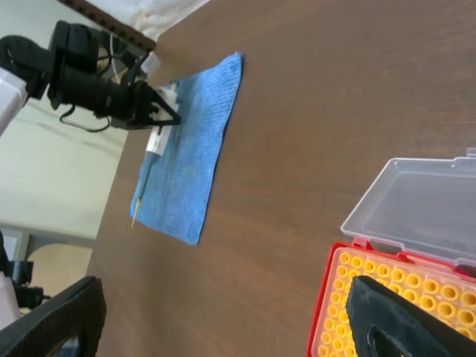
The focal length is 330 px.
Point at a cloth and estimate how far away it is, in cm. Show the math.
Pixel: (173, 209)
Edges: (162, 232), (208, 69)
Span in pixels = √((208 - 162)² + (232 - 69)²) = 169 px
Real span ≈ 30.8 cm
Depth = focal length · real span / span in pixels = 330 · 30.8 / 169 = 60.1 cm
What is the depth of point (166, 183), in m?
0.613
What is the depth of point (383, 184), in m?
0.274
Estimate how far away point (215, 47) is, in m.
0.604
